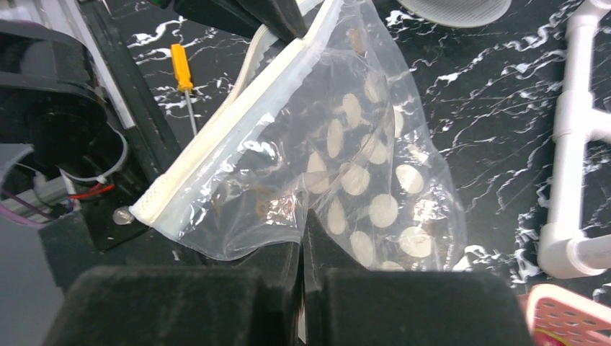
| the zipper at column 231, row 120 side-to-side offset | 2.3 centimetres left. |
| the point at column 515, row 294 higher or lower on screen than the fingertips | Lower. |
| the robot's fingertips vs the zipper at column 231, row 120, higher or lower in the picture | Lower. |
